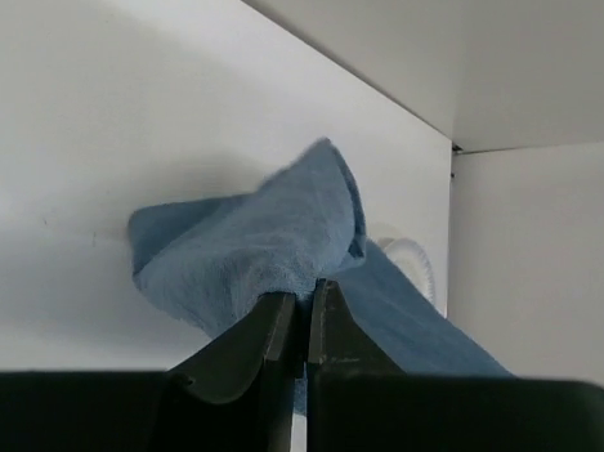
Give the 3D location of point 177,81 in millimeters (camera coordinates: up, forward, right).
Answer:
(152, 540, -131)

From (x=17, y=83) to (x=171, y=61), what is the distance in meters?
0.158

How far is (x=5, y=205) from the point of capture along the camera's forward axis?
1.361 ft

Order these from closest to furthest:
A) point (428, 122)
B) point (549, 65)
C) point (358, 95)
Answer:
point (549, 65)
point (358, 95)
point (428, 122)

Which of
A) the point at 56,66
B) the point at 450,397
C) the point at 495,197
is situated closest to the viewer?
the point at 450,397

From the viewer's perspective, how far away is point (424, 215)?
94.8cm

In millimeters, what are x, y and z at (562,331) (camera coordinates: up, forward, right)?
(-198, 918, 487)

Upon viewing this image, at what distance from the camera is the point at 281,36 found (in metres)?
0.662

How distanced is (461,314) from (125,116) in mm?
807

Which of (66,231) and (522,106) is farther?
(522,106)

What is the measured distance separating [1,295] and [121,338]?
113 millimetres

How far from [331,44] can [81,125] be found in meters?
0.376

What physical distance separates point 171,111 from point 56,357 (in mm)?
262

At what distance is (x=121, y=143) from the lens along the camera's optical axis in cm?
49.1

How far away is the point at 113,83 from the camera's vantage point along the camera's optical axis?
0.487 meters

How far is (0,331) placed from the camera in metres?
0.409

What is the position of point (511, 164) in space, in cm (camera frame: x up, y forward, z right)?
(12.9, 103.9, 43.9)

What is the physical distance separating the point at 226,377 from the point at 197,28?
0.552 m

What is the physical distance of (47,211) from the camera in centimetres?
43.8

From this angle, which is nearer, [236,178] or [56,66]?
[56,66]

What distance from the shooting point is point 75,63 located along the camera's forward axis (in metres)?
0.459

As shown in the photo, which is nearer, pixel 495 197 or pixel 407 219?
pixel 407 219

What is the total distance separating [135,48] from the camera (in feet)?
1.660
